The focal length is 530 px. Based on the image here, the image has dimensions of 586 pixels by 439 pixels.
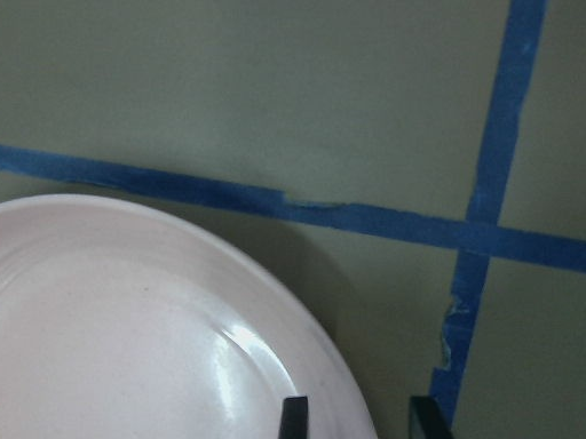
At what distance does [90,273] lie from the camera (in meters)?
0.20

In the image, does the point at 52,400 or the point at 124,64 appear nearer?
the point at 124,64

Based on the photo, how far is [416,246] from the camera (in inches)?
6.72

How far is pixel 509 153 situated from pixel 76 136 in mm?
147

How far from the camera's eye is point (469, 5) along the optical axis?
15.4 centimetres

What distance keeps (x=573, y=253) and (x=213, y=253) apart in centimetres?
11.4

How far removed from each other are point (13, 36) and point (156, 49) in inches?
2.16

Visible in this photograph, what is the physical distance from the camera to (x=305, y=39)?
0.17 m

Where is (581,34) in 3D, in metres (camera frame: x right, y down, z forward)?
(0.081, -0.052, 0.148)

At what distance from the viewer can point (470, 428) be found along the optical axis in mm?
178

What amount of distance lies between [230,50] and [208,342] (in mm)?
101

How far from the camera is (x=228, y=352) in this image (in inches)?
7.53

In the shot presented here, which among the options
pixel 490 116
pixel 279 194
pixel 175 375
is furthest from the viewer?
pixel 175 375

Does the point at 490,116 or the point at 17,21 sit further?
the point at 17,21

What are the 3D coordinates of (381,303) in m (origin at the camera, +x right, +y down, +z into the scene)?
(0.030, 0.028, 0.177)

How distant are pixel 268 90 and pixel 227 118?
0.055ft

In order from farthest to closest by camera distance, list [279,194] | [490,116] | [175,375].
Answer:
1. [175,375]
2. [279,194]
3. [490,116]

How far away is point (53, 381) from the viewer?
21.2 centimetres

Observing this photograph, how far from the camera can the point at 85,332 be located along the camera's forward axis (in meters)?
0.20

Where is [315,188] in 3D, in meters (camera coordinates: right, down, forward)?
(0.007, -0.010, 0.176)

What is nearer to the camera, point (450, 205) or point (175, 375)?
point (450, 205)

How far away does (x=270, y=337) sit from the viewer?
0.599 ft
